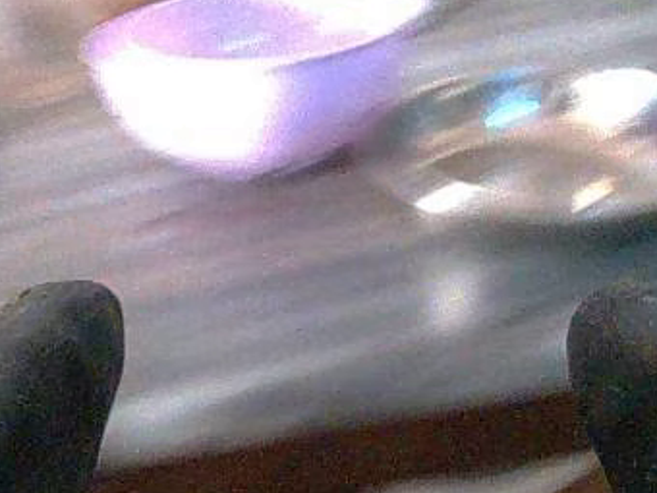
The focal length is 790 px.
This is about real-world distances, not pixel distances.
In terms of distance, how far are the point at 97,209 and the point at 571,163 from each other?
0.204m

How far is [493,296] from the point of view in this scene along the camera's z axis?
0.267 meters

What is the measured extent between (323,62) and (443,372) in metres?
0.131

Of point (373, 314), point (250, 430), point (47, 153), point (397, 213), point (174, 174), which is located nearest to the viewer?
point (250, 430)

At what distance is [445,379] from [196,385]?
7.7cm

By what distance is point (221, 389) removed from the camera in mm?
237

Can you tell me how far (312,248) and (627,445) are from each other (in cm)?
22.1

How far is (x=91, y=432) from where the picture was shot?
3.52 inches

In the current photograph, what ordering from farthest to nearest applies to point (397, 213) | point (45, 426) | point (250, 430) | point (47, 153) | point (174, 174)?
point (47, 153)
point (174, 174)
point (397, 213)
point (250, 430)
point (45, 426)

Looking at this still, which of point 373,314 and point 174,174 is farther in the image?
point 174,174

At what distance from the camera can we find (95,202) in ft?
1.161

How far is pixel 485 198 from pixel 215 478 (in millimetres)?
157

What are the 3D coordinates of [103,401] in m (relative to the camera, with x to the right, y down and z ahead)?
(-0.027, 0.019, 0.093)

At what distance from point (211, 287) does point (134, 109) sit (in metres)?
0.093

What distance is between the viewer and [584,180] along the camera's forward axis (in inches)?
12.63

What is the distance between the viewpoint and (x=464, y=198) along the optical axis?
0.326m

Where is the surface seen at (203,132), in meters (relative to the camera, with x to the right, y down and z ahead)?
(-0.051, -0.046, 0.322)

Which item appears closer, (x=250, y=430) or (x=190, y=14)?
(x=250, y=430)

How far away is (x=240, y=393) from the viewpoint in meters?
0.237

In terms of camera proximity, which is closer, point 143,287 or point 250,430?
point 250,430

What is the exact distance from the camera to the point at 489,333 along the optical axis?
25.2 centimetres

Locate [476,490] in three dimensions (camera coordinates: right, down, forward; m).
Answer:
(0.135, 0.224, 0.717)

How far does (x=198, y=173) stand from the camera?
1.213 feet
